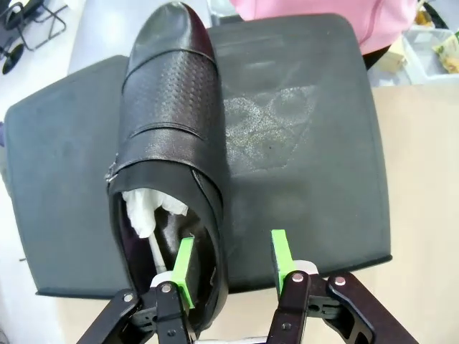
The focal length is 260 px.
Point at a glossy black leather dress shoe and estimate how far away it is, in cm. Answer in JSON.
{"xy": [171, 146], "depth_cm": 14.3}
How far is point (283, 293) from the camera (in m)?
0.090
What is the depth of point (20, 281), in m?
1.287
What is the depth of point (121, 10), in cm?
167.4
